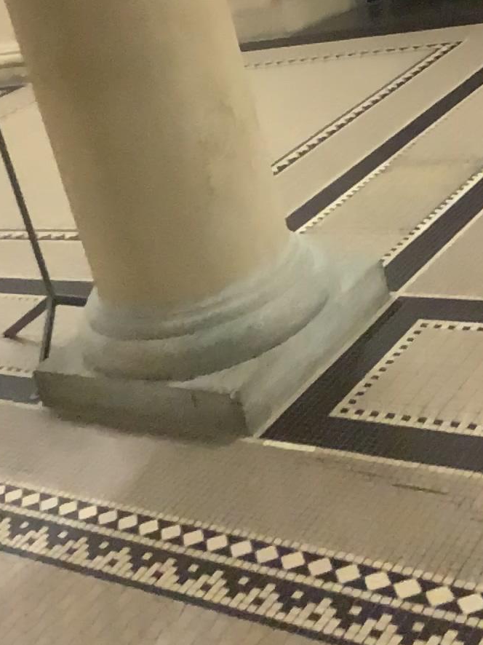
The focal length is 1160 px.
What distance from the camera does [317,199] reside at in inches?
163

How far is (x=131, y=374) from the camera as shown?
297cm

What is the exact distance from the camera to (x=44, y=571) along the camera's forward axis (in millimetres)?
2515

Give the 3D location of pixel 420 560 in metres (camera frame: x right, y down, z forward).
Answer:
(0.33, 0.43, 2.23)

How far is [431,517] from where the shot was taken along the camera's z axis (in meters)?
2.34

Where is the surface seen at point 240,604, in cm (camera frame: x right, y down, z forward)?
(0, 52, 225)

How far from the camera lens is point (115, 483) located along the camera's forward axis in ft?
9.01

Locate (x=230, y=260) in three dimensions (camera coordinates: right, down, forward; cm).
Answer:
(-3, -15, 290)

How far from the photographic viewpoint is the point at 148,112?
2711 mm

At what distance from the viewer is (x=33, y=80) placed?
9.05 feet

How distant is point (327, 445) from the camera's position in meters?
2.68

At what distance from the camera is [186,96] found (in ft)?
8.98
